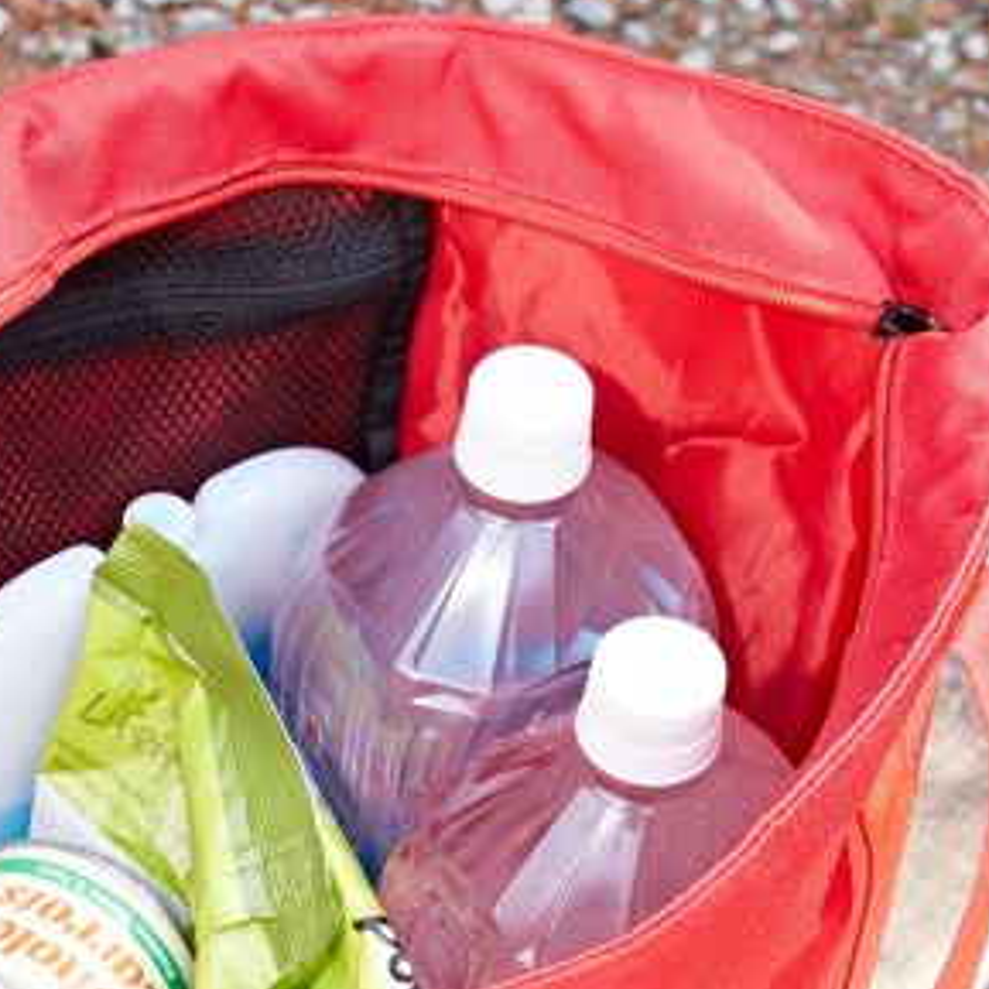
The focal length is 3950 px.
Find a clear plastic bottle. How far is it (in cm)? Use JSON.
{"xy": [467, 593], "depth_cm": 84.5}
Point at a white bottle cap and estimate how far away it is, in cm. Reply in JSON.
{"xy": [651, 703], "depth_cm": 76.2}
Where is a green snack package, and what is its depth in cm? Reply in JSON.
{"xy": [213, 805], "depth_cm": 80.9}
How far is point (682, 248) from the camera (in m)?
0.83
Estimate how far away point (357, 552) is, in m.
0.87
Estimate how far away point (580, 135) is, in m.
0.84
